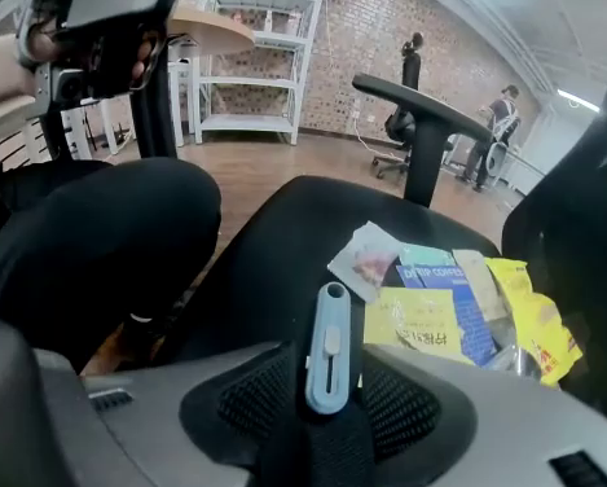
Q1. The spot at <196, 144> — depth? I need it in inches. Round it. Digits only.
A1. 66

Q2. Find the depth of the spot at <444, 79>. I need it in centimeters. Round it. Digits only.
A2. 187

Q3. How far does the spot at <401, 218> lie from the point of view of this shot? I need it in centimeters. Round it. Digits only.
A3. 28

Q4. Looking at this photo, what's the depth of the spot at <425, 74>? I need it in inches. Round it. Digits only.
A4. 73

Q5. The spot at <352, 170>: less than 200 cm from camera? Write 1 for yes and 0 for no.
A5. 1

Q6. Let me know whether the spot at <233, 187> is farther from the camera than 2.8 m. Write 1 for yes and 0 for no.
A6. 0

